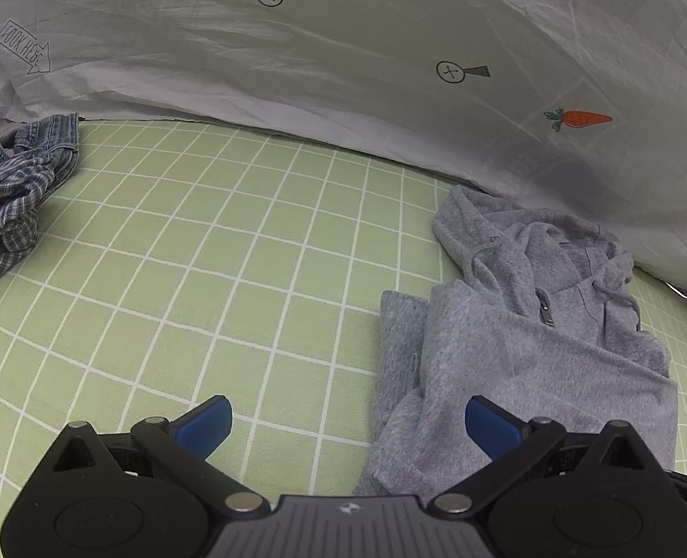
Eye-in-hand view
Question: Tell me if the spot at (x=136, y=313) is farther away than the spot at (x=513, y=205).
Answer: no

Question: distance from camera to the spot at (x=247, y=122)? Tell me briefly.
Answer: Approximately 0.359 m.

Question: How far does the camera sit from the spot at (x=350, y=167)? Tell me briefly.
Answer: It's roughly 0.361 m from the lens.

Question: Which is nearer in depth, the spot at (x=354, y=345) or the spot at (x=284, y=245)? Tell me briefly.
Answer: The spot at (x=354, y=345), by the look of it.

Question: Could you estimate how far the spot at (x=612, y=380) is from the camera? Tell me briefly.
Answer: 0.219 m or so.

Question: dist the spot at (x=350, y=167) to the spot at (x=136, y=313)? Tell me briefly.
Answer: 0.253 m or so.

